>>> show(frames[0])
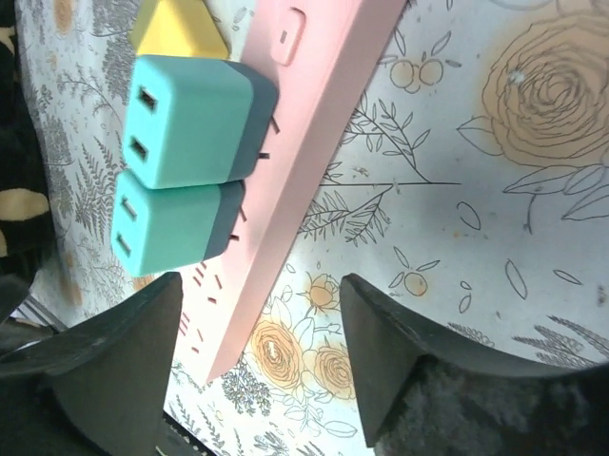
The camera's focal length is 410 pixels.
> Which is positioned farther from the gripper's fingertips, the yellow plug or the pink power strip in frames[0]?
yellow plug
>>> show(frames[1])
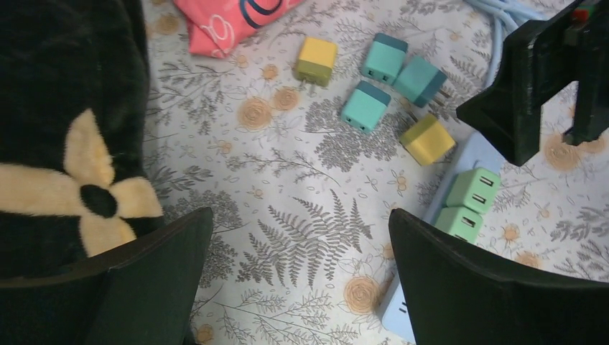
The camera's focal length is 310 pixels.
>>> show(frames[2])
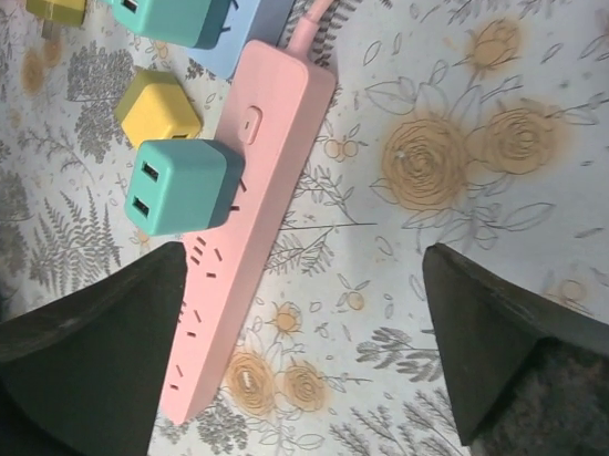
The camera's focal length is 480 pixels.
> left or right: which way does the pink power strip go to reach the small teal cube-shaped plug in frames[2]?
left
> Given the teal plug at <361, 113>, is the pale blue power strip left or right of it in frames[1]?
right
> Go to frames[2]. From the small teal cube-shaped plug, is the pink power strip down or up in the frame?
up
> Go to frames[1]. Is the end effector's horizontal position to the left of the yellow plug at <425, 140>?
Yes.
